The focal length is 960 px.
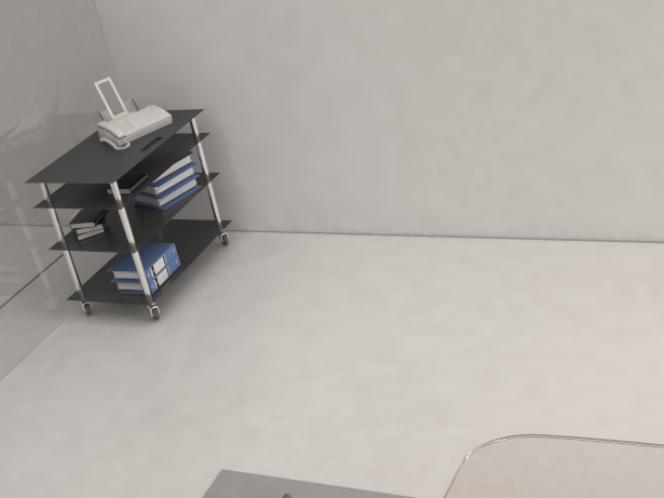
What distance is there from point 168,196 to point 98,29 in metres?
1.09

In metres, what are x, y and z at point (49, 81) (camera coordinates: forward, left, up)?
(5.26, 1.55, 0.91)

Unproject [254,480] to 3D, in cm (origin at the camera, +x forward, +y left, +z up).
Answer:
(390, 32, -95)

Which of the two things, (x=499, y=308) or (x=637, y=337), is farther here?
(x=499, y=308)

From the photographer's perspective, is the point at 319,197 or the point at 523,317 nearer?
the point at 523,317

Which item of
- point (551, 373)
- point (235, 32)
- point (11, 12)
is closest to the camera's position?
point (551, 373)

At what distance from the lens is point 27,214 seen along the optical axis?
201 inches

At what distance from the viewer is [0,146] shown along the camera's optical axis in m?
4.92

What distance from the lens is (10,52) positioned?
4.98 meters

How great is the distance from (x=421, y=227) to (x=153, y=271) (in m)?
1.55

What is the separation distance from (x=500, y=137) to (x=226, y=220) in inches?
69.9

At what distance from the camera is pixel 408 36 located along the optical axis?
502 cm

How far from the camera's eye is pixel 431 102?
203 inches

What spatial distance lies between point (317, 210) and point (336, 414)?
1.83 m

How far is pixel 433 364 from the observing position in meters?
4.43

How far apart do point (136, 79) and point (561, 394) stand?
3.20m

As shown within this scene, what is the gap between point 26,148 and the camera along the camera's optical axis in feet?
16.7

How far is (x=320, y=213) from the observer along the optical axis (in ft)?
18.9

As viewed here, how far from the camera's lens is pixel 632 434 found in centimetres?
378

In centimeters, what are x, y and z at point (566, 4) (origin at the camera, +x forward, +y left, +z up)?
(465, -111, 115)

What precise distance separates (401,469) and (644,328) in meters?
1.38

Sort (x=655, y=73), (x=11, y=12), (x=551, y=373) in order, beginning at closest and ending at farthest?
1. (x=551, y=373)
2. (x=655, y=73)
3. (x=11, y=12)

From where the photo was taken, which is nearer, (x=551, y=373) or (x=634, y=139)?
(x=551, y=373)
